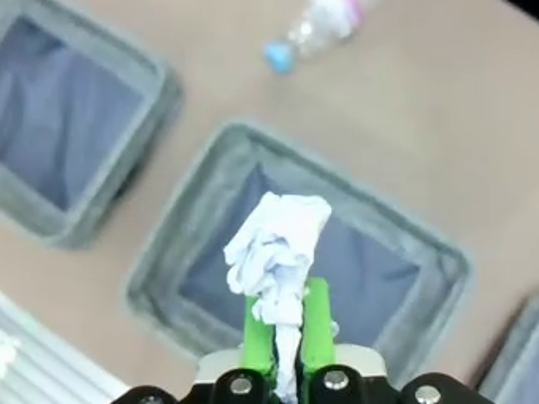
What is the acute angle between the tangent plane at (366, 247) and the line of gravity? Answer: about 87°
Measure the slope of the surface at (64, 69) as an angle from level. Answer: about 2°
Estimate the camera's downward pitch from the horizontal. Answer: about 84°
